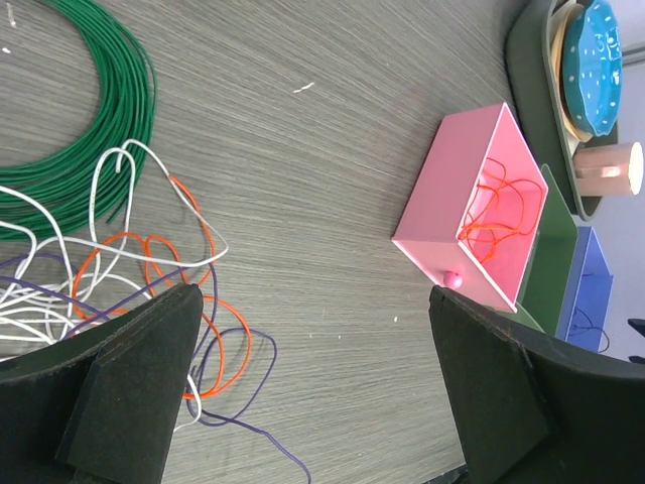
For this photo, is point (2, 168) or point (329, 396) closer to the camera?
Going with point (2, 168).
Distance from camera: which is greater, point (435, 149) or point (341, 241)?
Point (435, 149), I'd say.
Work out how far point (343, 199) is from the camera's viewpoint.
Looks like 34.9 centimetres.
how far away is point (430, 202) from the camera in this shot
Roughly 38.5 centimetres.
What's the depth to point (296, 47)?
About 30.7 centimetres.
